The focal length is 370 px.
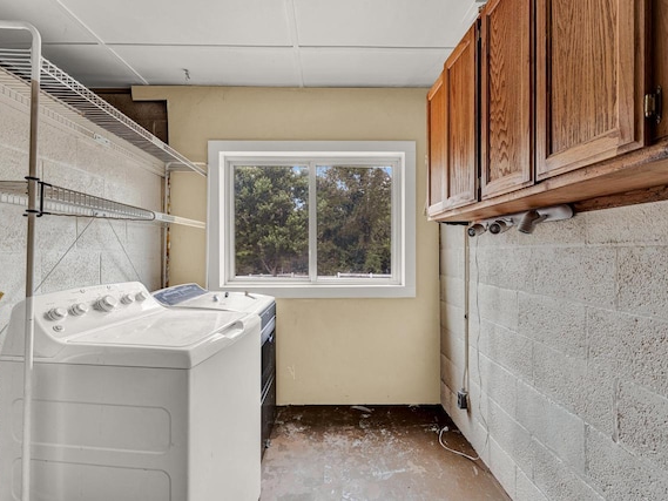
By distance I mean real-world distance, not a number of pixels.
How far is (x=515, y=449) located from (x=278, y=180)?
2.25 meters

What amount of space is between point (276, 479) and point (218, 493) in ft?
2.46

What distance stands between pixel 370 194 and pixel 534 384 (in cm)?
174

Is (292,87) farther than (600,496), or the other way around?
(292,87)

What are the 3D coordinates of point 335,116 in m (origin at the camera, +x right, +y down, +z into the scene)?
(0.01, -0.97, 2.68)

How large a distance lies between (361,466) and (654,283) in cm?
167

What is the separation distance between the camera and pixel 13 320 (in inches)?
46.8

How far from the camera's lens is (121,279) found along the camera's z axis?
2.16 metres

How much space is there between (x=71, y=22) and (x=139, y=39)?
1.01 ft

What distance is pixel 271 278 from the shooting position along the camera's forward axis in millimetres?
2834

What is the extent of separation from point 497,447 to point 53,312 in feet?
6.79

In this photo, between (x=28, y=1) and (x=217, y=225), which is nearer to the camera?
(x=28, y=1)

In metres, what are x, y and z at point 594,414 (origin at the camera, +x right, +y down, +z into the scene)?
(0.85, 0.54, 1.21)

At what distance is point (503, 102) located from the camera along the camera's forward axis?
1257mm

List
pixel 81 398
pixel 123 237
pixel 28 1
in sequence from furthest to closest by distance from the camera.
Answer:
pixel 123 237 → pixel 28 1 → pixel 81 398

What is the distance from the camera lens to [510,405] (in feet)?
5.80

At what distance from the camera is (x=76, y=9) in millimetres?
1753

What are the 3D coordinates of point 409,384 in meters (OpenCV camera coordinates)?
(0.55, 0.98, 2.71)

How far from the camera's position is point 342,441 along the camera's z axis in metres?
2.26

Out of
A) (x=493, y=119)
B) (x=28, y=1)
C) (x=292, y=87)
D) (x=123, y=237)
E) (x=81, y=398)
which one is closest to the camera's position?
(x=81, y=398)

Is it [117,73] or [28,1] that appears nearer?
[28,1]

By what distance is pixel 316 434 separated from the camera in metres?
2.33

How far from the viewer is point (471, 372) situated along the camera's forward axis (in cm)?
223
